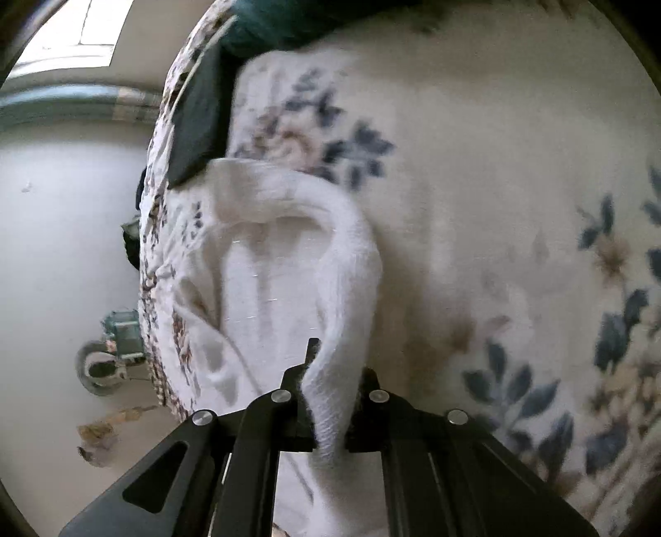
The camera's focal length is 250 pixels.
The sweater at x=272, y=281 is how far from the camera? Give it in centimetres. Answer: 26.0 centimetres
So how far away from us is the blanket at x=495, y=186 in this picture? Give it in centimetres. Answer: 12.4 centimetres
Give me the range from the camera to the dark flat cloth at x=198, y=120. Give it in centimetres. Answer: 36.6 centimetres
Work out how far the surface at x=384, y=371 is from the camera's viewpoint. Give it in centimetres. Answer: 18.3 centimetres
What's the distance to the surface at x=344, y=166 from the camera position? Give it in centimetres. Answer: 19.3 centimetres
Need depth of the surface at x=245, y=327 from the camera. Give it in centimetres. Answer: 29.6 centimetres
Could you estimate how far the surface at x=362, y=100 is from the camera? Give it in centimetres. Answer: 17.4 centimetres
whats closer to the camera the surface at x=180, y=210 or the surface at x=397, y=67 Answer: the surface at x=397, y=67
